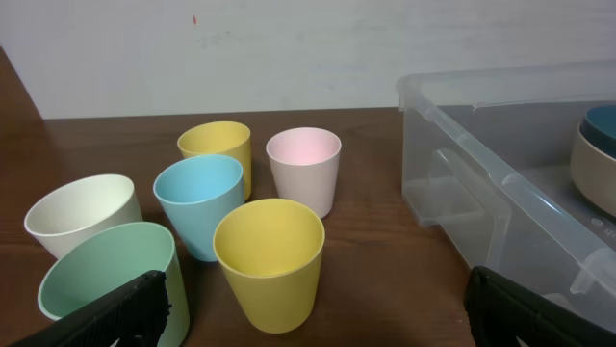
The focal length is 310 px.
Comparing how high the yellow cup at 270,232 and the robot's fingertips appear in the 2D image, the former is higher.
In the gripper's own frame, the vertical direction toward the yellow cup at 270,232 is down.
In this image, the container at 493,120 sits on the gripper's right.
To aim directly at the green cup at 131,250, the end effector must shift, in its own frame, down.
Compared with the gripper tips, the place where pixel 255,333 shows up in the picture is lower.
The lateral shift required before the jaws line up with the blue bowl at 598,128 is 270 millimetres to the right.
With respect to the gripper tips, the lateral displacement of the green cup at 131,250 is 133 millimetres to the left.
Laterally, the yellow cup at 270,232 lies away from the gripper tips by 31 millimetres to the left.
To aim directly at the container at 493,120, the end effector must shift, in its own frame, down.
